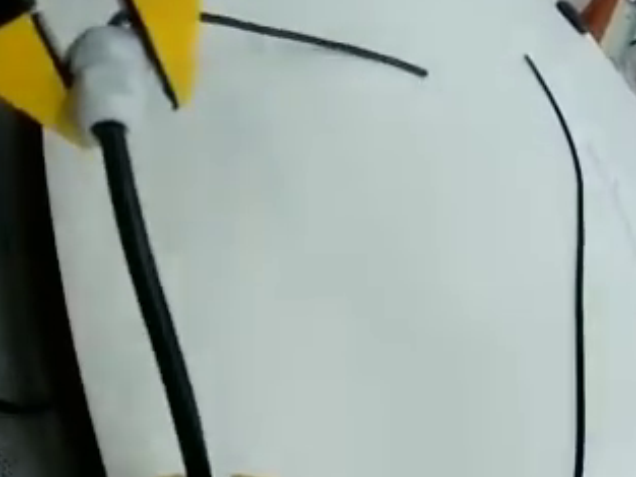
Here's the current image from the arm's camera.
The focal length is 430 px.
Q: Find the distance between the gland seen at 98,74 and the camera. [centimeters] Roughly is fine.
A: 9
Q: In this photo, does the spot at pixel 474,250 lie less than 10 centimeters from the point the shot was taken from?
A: No.
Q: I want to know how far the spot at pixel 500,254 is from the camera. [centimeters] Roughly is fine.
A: 29
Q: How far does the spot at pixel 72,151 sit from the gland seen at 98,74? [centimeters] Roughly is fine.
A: 13
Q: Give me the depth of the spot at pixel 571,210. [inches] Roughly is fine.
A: 14
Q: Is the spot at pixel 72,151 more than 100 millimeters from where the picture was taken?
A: Yes.
